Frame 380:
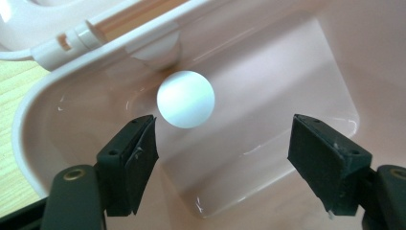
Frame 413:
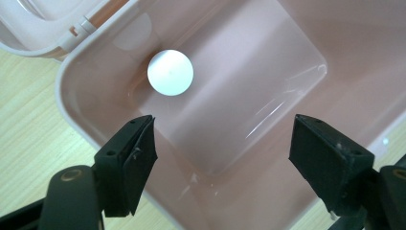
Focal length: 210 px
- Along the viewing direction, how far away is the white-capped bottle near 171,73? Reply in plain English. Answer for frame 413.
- It's 18.0 centimeters away.
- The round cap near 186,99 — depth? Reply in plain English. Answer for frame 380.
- I'd estimate 14.2 centimeters.
